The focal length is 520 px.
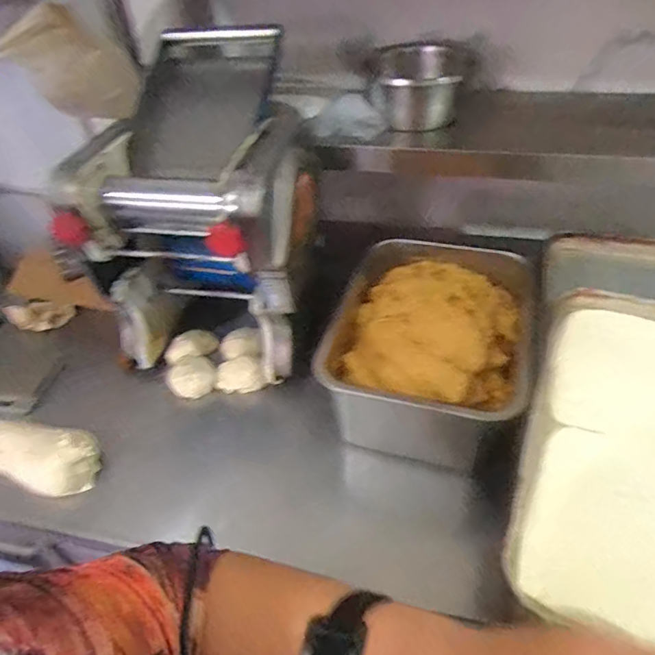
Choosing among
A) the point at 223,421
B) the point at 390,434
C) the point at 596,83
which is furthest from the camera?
the point at 596,83

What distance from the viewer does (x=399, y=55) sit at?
0.86 m

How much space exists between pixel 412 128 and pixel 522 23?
0.27 m

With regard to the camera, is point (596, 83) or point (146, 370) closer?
point (146, 370)

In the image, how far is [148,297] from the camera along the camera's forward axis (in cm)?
85.1

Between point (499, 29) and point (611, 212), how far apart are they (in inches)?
17.50

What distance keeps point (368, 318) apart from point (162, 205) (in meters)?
0.32

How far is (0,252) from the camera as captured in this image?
1.46 metres

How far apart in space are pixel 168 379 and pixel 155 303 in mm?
127

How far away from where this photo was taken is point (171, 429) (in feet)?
2.74

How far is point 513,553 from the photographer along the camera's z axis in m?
0.41

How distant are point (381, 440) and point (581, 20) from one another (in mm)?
786

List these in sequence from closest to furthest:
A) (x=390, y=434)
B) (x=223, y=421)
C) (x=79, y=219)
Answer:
(x=79, y=219)
(x=390, y=434)
(x=223, y=421)

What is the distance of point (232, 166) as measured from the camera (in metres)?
0.63

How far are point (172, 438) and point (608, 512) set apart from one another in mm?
623

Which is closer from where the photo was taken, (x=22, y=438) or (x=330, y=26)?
(x=22, y=438)

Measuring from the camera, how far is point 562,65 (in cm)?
94.3

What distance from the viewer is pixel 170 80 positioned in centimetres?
81.1

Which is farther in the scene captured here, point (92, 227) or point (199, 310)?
point (199, 310)

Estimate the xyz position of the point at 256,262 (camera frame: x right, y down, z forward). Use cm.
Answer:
(-8.9, -8.2, 66.0)

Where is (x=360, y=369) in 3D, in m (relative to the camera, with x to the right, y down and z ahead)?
(0.044, 0.057, 0.705)

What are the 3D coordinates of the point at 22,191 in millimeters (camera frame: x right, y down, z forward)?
(-752, -335, 1289)

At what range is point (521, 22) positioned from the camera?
89.1 cm
